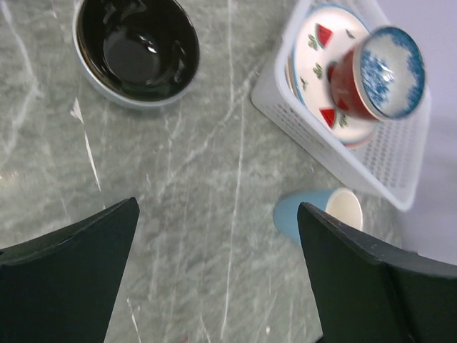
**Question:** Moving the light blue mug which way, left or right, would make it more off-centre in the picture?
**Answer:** Right

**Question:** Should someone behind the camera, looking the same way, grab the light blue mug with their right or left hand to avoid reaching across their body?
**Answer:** Right

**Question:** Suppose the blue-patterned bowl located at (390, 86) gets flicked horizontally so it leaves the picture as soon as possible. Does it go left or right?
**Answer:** Right

